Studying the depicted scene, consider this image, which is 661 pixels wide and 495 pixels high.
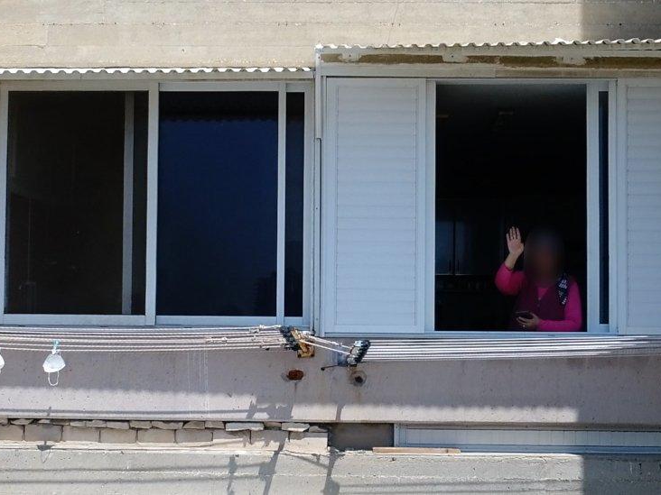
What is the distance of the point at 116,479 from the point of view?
5251 mm

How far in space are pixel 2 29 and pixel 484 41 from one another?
131 inches

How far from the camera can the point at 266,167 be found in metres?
5.45

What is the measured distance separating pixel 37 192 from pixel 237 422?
6.98 feet

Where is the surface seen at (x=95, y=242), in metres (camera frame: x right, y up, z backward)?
(-1.63, 0.04, -5.58)

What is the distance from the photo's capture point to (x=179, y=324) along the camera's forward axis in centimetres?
539

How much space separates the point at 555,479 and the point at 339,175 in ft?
7.79

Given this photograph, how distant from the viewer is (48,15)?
220 inches

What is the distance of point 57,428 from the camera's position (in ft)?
17.6

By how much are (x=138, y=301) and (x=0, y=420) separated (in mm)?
1196

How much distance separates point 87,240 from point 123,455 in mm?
1487

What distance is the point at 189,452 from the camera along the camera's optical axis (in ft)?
17.2

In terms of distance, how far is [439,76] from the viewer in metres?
5.16

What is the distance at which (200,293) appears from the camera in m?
5.44

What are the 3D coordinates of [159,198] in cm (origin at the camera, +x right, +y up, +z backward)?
(-117, 33, -548)

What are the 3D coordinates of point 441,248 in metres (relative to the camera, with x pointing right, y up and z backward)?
(1.18, -0.01, -8.49)

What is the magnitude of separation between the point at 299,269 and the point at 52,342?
1.66 meters

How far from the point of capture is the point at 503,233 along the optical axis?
7.80m
